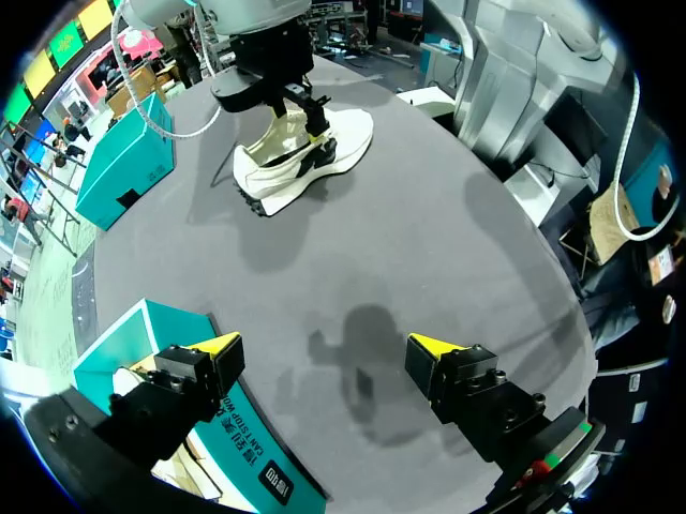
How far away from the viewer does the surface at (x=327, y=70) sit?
0.566 meters
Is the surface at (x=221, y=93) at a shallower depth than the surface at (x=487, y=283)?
yes
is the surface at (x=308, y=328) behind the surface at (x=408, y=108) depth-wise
no
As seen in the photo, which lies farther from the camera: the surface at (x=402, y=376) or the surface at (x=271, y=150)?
the surface at (x=271, y=150)
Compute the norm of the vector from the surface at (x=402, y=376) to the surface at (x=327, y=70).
0.847 meters
